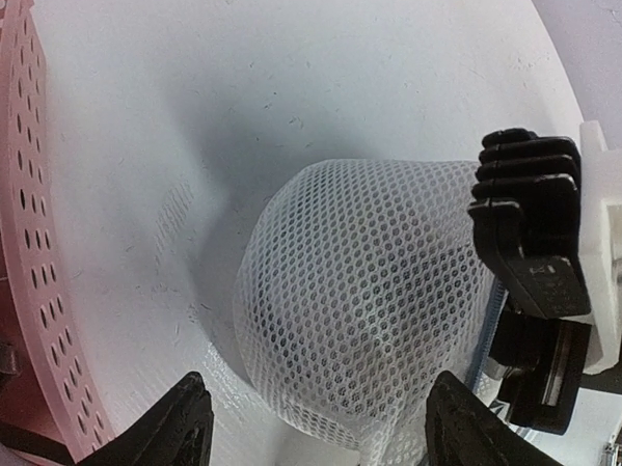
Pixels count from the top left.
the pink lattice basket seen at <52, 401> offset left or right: left 0.09m
